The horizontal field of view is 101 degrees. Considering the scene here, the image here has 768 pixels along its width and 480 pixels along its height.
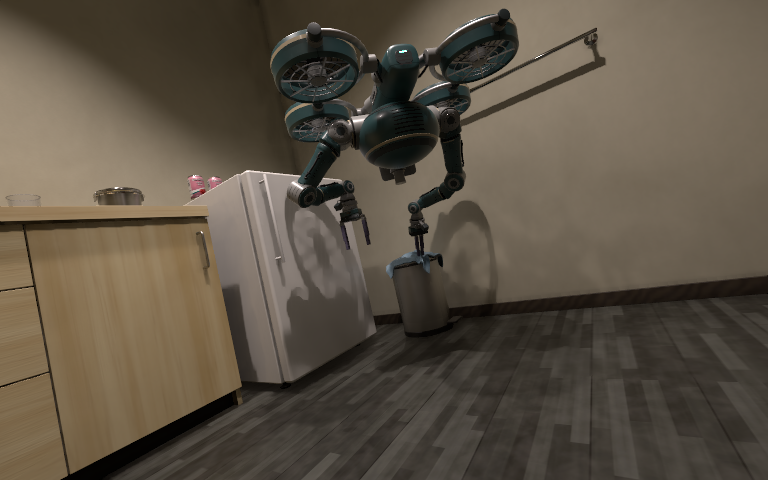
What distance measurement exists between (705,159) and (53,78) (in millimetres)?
2515

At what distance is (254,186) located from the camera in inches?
47.46

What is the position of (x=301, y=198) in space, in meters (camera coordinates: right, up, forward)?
(-0.274, 0.138, 1.062)

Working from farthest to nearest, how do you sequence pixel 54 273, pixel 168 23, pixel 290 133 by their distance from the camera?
pixel 168 23 → pixel 290 133 → pixel 54 273

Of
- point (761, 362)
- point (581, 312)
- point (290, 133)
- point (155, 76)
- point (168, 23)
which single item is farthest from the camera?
point (168, 23)

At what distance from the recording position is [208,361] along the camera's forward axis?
110.9 cm

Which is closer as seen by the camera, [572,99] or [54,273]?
[54,273]

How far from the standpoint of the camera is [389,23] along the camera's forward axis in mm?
1774

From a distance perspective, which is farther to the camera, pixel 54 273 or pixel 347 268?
pixel 347 268

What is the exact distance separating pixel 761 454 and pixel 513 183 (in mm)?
1173

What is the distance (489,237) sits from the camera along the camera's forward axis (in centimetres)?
158.0

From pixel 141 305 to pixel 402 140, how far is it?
95.7 cm

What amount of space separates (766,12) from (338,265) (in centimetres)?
173.8

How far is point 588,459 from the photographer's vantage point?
549 millimetres

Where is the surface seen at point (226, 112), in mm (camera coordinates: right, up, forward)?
(-942, 763, 1915)

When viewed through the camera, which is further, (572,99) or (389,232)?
(389,232)

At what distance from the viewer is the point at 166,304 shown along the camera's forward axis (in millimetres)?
1043

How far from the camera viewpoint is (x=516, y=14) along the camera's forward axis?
1.427 meters

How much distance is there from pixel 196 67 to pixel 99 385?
1.695 m

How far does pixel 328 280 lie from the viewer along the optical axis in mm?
1414

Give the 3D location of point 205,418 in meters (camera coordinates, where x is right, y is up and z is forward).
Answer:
(-0.618, -0.618, 1.109)

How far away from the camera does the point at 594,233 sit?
134.1 centimetres

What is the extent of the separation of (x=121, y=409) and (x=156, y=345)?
7.06 inches
